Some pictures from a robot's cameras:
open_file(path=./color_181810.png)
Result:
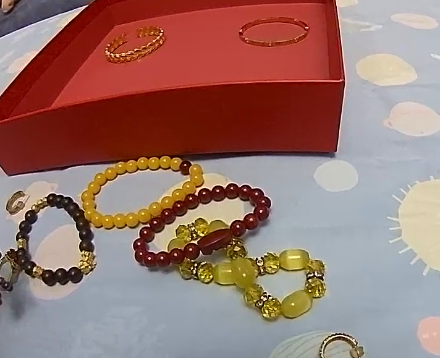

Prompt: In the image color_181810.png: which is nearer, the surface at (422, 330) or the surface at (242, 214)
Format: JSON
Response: {"estimate": "surface at (422, 330)"}

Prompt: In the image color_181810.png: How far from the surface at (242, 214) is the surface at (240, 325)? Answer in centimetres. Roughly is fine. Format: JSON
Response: {"estimate_cm": 6}

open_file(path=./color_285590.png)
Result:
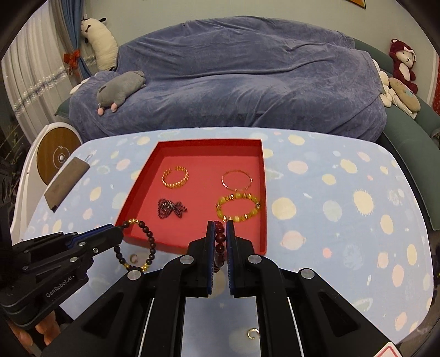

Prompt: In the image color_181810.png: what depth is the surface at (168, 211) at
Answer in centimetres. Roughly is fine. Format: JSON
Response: {"estimate_cm": 21}

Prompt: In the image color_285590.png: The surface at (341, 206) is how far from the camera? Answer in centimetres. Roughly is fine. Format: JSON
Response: {"estimate_cm": 28}

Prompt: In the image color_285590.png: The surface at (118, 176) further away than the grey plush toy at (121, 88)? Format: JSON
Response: {"estimate": false}

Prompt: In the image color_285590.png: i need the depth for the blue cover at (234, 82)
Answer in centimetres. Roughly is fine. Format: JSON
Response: {"estimate_cm": 86}

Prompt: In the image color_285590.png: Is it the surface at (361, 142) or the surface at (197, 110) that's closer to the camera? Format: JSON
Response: {"estimate": "surface at (361, 142)"}

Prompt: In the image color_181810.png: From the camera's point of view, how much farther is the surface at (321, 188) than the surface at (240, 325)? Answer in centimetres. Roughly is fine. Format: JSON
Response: {"estimate_cm": 4}

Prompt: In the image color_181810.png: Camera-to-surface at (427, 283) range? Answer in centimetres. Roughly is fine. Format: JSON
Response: {"estimate_cm": 15}

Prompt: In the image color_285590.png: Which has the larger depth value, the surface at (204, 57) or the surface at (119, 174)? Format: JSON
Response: {"estimate": "surface at (204, 57)"}

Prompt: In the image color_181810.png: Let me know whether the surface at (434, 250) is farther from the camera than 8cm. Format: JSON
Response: {"estimate": true}

